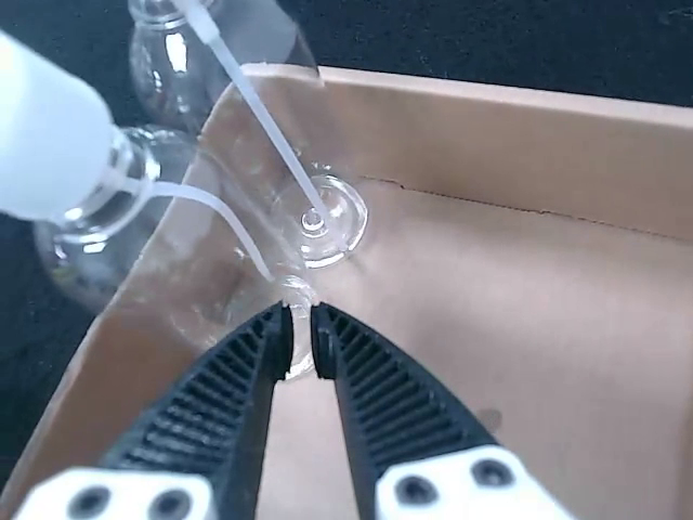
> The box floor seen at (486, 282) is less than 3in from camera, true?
no
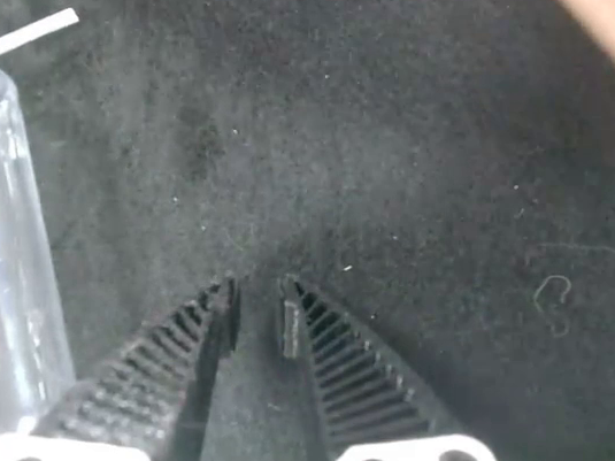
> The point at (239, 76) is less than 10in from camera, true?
yes
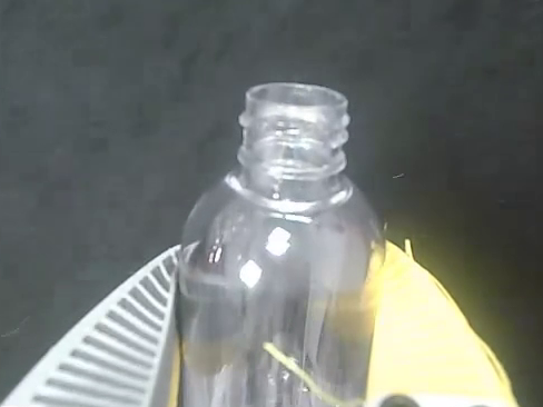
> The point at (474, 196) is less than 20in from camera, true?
yes
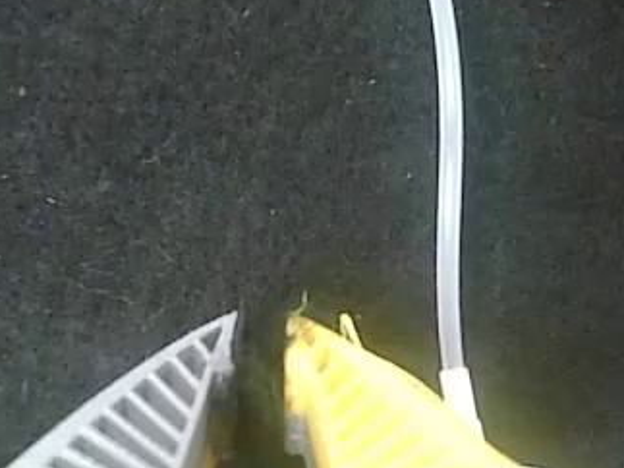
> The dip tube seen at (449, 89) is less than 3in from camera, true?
no
